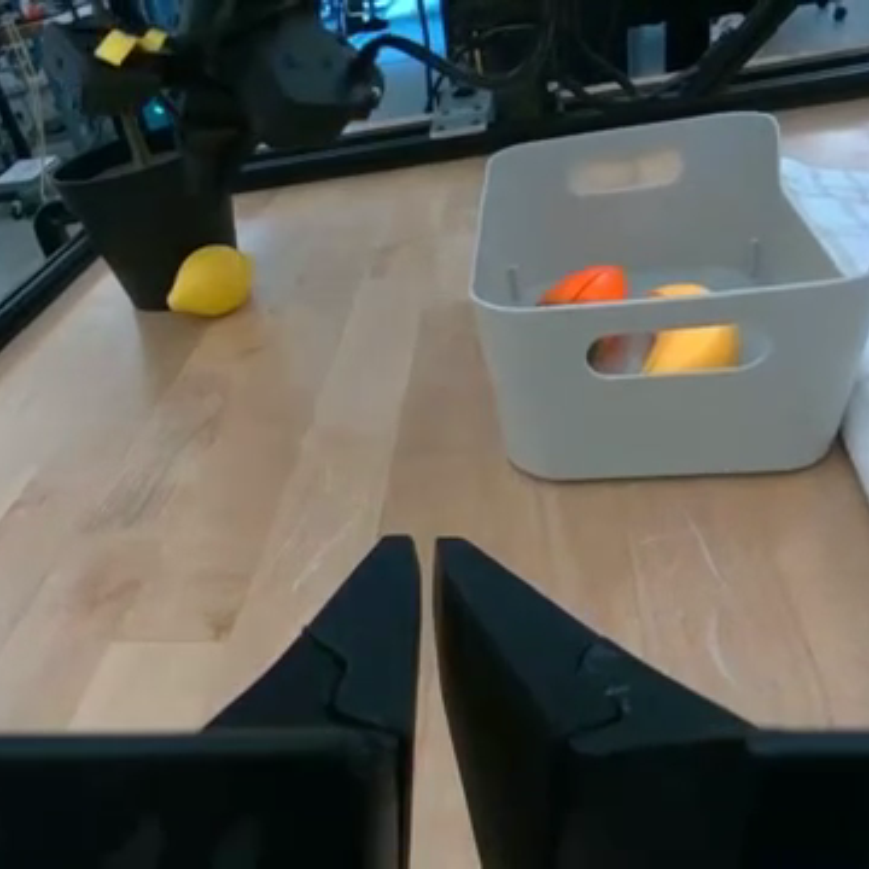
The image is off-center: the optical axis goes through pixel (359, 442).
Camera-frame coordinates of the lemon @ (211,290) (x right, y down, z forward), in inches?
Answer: -3.7, -3.8, 19.7
